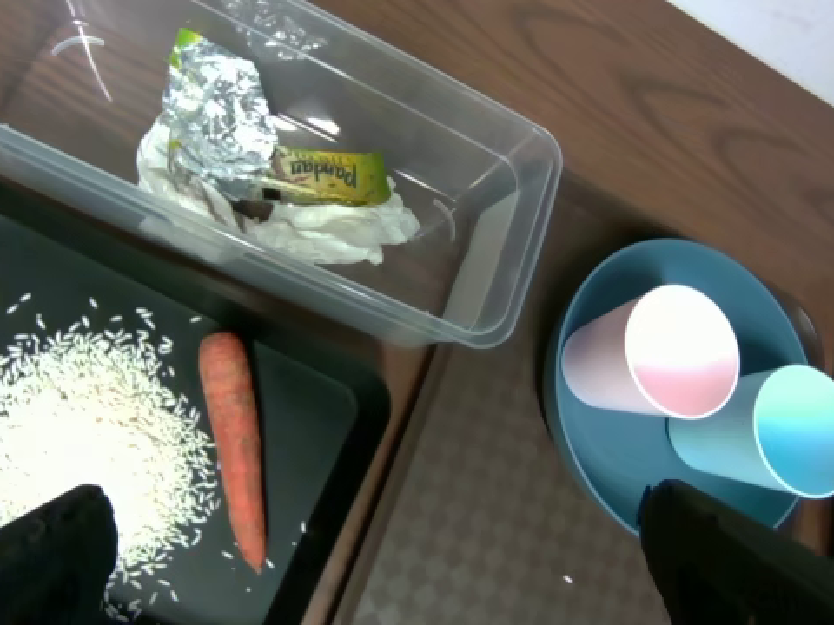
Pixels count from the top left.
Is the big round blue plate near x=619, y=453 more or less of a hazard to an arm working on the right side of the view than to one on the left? more
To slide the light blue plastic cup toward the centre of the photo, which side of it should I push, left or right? right
